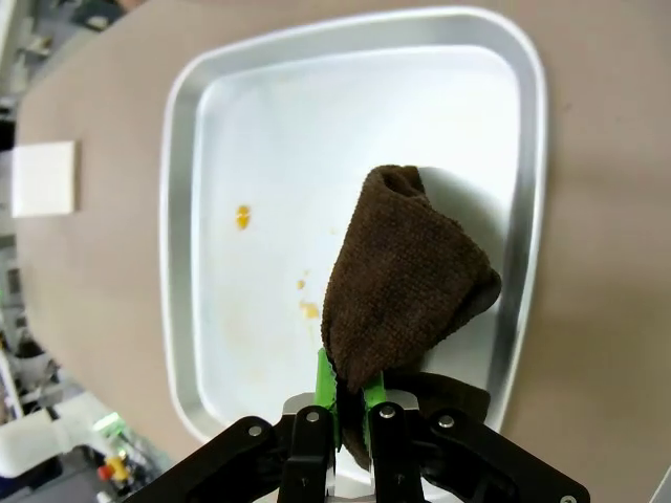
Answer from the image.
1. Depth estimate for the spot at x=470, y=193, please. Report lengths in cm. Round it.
about 22 centimeters
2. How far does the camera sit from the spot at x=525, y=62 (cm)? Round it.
about 18 centimeters
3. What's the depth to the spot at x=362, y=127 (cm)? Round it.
about 24 centimeters
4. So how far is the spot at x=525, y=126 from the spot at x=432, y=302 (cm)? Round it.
about 14 centimeters
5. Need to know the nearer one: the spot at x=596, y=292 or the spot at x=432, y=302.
the spot at x=432, y=302
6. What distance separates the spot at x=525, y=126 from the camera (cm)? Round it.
about 19 centimeters
